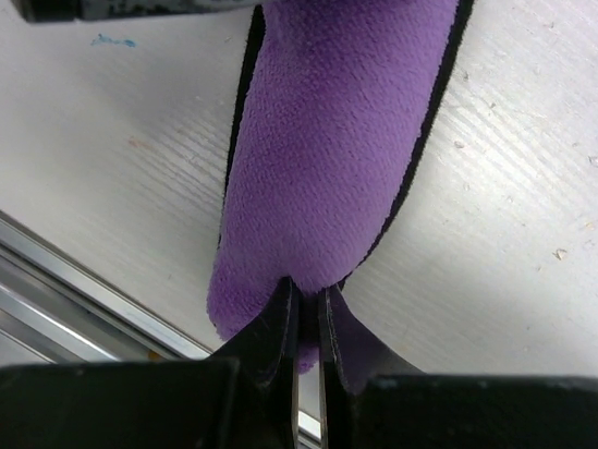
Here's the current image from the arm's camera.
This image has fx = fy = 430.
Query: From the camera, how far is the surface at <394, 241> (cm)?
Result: It's 16.4 centimeters away.
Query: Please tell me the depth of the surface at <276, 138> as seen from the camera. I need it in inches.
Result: I'd say 4.6 inches.
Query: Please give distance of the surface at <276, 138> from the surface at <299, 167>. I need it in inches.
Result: It's about 0.4 inches.
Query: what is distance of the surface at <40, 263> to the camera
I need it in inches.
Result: Maybe 7.1 inches.
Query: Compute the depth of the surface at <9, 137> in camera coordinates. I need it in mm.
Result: 170 millimeters.
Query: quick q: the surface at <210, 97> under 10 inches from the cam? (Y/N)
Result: Y
